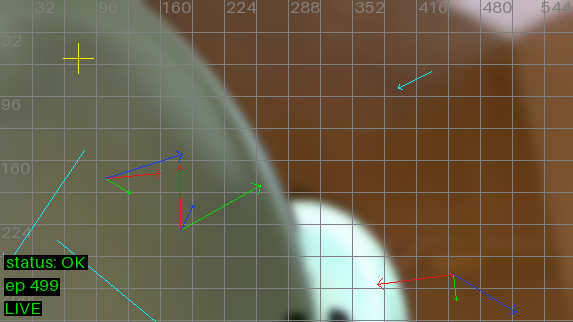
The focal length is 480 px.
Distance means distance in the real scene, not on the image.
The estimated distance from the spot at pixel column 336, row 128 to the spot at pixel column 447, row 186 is 15.8 centimetres.
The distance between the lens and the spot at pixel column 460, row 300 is 46.2 centimetres.
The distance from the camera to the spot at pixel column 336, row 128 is 43.8 centimetres.
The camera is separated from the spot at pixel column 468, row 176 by 53.6 centimetres.
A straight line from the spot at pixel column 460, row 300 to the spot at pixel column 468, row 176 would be 14.7 centimetres long.
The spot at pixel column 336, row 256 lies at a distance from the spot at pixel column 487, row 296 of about 21.8 centimetres.
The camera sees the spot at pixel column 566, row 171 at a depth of 59.9 centimetres.
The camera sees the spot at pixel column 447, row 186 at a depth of 50.8 centimetres.
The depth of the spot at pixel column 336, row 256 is 37.5 centimetres.
